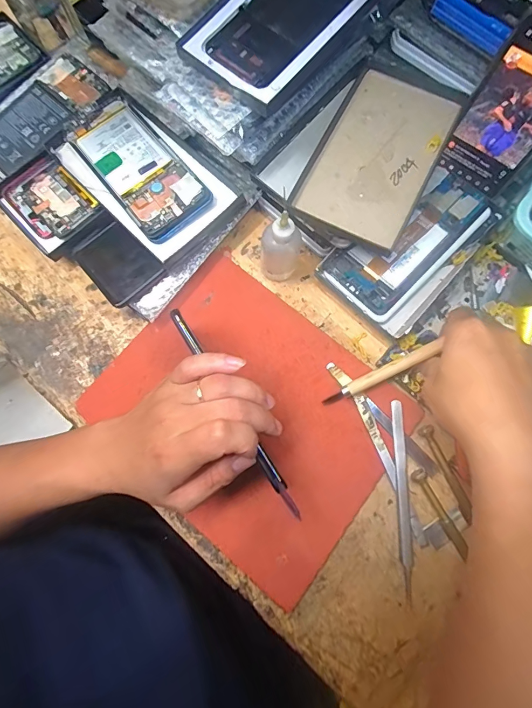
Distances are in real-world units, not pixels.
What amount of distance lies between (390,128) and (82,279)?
13.06 inches

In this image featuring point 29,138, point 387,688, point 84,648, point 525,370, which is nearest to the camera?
point 525,370

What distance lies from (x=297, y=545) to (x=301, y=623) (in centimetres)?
5.6

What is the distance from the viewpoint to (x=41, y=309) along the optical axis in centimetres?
39.2

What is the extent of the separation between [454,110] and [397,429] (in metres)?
0.29

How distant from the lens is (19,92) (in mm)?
389

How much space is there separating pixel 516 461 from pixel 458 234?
0.22 m

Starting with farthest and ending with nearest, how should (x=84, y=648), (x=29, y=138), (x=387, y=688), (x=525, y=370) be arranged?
(x=29, y=138) → (x=387, y=688) → (x=84, y=648) → (x=525, y=370)

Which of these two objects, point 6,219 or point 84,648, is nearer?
point 84,648

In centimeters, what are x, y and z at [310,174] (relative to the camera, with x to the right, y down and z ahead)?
(4.0, -16.4, 34.0)

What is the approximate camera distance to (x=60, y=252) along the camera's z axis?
1.208 feet

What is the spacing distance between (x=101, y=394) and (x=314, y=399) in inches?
7.82

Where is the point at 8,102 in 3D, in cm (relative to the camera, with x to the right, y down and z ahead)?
(-27.5, -27.0, 38.7)

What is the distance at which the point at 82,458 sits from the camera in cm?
33.2

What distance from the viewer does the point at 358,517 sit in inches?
14.57

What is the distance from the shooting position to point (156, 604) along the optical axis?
15.06 inches

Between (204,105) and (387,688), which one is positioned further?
(387,688)

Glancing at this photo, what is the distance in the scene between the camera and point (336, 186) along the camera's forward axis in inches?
13.31

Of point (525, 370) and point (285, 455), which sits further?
point (285, 455)

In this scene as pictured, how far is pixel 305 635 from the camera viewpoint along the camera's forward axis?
1.167 ft

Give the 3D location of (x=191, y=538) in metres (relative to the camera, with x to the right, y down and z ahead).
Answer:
(-0.064, 0.153, 0.366)

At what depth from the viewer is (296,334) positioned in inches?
15.38

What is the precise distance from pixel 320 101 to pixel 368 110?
0.05m
